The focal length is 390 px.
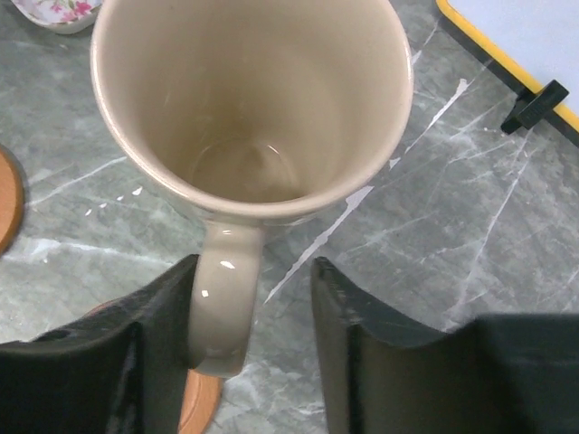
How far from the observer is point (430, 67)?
28.6 cm

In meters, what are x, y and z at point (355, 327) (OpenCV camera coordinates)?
(0.013, 0.022, 0.078)

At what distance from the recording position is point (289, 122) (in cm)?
19.4

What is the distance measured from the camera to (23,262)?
213mm

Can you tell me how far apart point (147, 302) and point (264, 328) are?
5.64 inches

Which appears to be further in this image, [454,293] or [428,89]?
[428,89]

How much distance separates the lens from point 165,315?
0.319 ft

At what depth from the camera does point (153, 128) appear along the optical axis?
0.452 ft

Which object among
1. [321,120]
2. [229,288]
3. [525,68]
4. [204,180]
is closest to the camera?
[229,288]

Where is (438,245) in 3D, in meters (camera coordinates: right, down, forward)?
(0.096, 0.018, 0.258)

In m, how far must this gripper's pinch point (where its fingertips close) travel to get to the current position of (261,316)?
0.09

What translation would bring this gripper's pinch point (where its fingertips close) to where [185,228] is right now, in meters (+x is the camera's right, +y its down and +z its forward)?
(-0.050, -0.011, 0.084)

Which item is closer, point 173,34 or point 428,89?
point 173,34

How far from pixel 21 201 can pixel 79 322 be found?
0.580 feet

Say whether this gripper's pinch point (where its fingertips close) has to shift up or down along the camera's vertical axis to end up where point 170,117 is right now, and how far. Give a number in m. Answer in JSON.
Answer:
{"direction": "up", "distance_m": 0.058}

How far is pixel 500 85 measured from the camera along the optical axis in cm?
29.3

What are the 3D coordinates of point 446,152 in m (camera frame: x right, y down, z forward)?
(0.107, -0.044, 0.273)

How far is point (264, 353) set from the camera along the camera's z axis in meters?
0.23

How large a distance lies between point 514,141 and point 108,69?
0.28 m

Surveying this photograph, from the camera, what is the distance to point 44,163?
22.7cm

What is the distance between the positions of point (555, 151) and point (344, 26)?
9.21 inches

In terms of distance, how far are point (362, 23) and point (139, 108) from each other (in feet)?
0.25

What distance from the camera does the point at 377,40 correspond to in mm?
123

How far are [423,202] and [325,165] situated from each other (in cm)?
11.3

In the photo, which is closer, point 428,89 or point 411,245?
point 411,245

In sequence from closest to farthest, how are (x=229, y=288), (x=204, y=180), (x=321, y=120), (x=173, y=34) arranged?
(x=229, y=288) < (x=173, y=34) < (x=321, y=120) < (x=204, y=180)

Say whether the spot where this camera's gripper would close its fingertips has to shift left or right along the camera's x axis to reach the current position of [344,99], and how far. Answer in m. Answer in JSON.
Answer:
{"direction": "right", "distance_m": 0.033}
